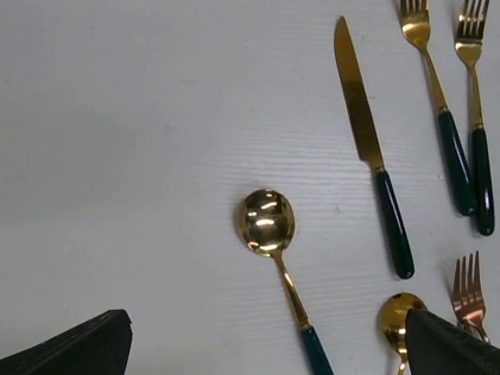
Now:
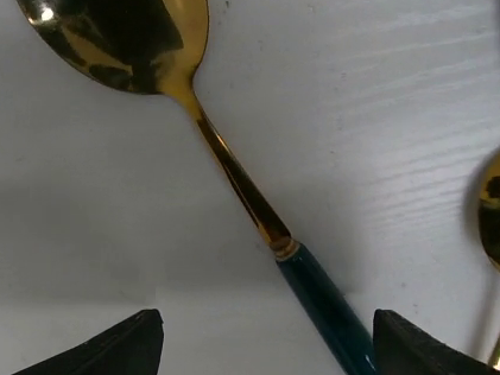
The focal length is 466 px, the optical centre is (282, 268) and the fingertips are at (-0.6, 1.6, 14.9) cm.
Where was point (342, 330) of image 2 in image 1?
[324, 374]
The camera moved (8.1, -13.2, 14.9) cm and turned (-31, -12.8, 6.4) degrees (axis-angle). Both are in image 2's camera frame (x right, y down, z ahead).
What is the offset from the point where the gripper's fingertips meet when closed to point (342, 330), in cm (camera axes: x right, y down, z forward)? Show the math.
Same point in image 1: (324, 374)
Lens distortion: small
With the camera's turn undone = (324, 374) rotated by (31, 12.8, -6.4) degrees = (436, 101)
Disparity in y = 101 - 330 = -229 px
Pixels from centre = 101 - 268 = -167 px
Depth = (focal length · move down - pixels from centre · move ahead) / disparity = (466 · (-13.2) - (-167) · 14.9) / (-229) = (-6151.2 - (-2488.3)) / (-229) = -3662.9 / (-229) = 16.0 cm
Right of the camera = (x - centre x) · depth / focal length = (342 - 282) · 16.0 / 466 = 2.1 cm
Down from the camera = (y - centre y) · depth / focal length = (330 - 268) · 16.0 / 466 = 2.1 cm
From the fingertips = (right, down, depth) - fingertips = (2.1, 2.1, 16.0) - (-0.6, 1.6, 14.9) = (2.7, 0.5, 1.1) cm
Between the fingers? maybe
